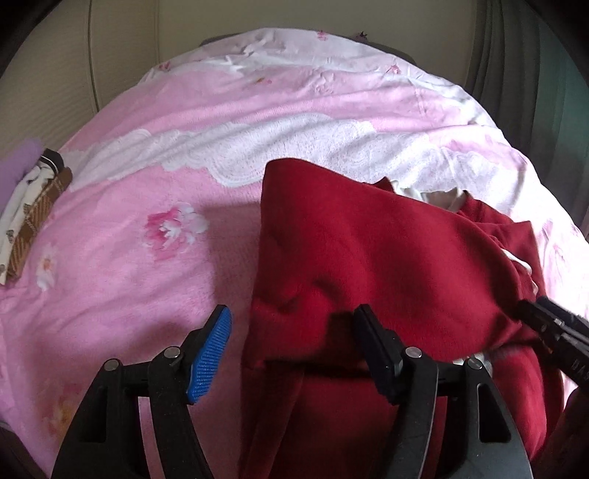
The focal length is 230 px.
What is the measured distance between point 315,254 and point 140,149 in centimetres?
32.4

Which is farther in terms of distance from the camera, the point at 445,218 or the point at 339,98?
the point at 339,98

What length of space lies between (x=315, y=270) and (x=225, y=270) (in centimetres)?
7.6

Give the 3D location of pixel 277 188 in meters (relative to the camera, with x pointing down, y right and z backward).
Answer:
(-0.042, -0.009, -0.152)

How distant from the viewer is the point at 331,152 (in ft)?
0.830

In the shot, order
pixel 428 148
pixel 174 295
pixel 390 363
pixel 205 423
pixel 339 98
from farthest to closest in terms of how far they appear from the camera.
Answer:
pixel 339 98
pixel 428 148
pixel 174 295
pixel 205 423
pixel 390 363

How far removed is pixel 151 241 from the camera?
0.174m

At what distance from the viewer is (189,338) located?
0.272 ft

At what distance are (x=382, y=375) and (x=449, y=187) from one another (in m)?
0.279

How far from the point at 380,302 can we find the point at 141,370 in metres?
0.122

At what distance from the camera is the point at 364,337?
9.0cm

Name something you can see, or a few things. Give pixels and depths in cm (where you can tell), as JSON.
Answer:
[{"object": "beige wall", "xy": [122, 44]}, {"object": "pink bed cover", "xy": [122, 280], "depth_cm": 14.8}, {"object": "dark red sweater", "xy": [372, 251], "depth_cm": 13.3}]

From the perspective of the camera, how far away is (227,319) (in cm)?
10.9

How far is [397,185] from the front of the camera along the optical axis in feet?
0.765

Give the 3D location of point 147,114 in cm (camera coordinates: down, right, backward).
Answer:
(-26.5, -28.2, -31.6)

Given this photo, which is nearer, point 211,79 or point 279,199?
point 279,199

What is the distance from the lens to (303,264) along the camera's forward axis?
0.123m

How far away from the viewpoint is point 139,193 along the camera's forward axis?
0.201 metres
